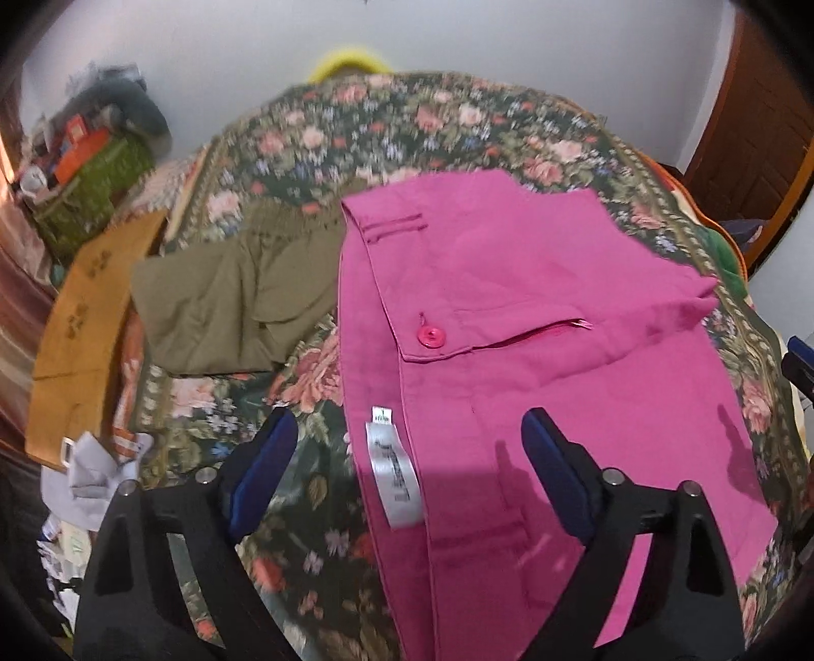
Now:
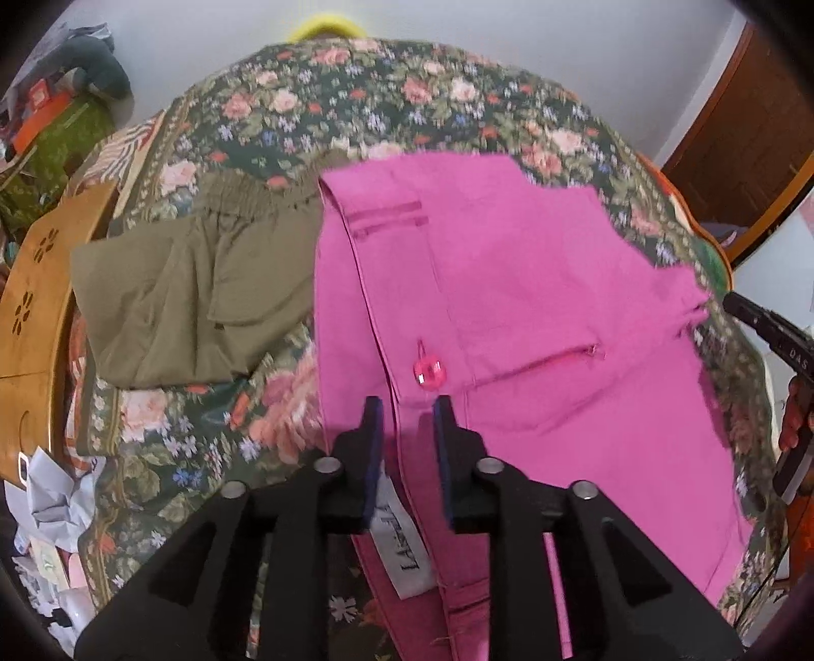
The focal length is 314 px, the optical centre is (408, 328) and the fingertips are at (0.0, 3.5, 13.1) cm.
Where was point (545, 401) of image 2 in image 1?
[536, 365]
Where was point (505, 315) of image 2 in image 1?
[498, 296]
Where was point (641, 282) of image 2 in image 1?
[634, 269]
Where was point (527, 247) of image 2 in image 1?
[520, 243]
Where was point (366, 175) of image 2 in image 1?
[377, 196]
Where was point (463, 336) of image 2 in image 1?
[460, 312]
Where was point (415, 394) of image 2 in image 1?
[417, 352]
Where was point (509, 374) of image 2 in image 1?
[500, 341]
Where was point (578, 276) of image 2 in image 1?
[568, 266]
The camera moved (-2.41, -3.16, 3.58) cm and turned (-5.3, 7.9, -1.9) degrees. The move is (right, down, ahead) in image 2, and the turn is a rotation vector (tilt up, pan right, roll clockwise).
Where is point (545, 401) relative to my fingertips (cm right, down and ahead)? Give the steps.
Match in image 1: (536, 365)
Lens distortion: small
Corrected for the turn = (536, 365) rotated by (5.3, -7.9, 1.9) degrees = (486, 338)
Disparity in y = 338 - 401 = -63 px
Pixels from centre = 338 - 328 = 10 px
Depth = (focal length * move down - pixels from centre * move ahead) / disparity = (314 * (-3.16) - 10 * 3.58) / (-63) = (-992.24 - 35.8) / (-63) = -1028.04 / (-63) = 16.3 cm
Right of the camera: about 7.8 cm
Down from the camera: about 4.2 cm
From the fingertips = (right, down, depth) - fingertips = (7.8, 4.2, 16.3) - (0.0, 3.5, 13.1) = (7.8, 0.7, 3.2) cm
Would closing now pinch that exact spot? no
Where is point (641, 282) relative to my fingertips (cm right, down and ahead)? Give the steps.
Match in image 1: (634, 269)
Lens distortion: significant, but it mostly cancels in the depth
Corrected for the turn = (634, 269) rotated by (5.3, -7.9, 1.9) degrees = (580, 251)
Disparity in x = 580 - 641 = -61 px
Pixels from centre = 580 - 408 = 172 px
Depth = (focal length * move right - pixels from centre * move ahead) / disparity = (314 * (-2.41) - 172 * 3.58) / (-61) = (-756.74 - 615.76) / (-61) = -1372.5 / (-61) = 22.5 cm
Right of the camera: about 21.2 cm
Down from the camera: about -4.2 cm
From the fingertips = (right, down, depth) - fingertips = (21.2, -4.2, 22.5) - (0.0, 3.5, 13.1) = (21.2, -7.7, 9.4) cm
Would closing now pinch that exact spot? no
